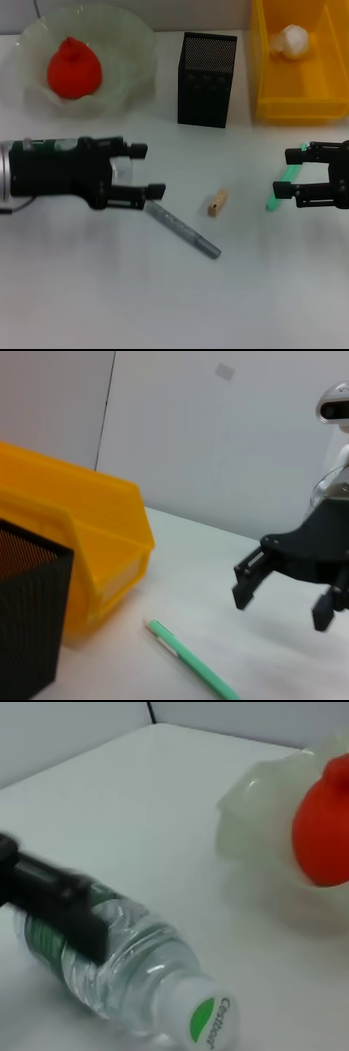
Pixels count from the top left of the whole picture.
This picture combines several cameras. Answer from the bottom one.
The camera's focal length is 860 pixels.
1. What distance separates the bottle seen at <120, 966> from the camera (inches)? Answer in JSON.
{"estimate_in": 16}
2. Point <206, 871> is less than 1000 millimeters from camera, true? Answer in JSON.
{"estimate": true}
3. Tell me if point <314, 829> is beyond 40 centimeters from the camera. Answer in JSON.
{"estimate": true}
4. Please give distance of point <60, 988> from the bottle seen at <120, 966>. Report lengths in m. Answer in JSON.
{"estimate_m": 0.10}
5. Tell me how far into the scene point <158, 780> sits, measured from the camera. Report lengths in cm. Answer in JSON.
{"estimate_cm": 78}
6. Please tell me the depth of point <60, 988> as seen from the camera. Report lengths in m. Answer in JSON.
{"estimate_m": 0.50}
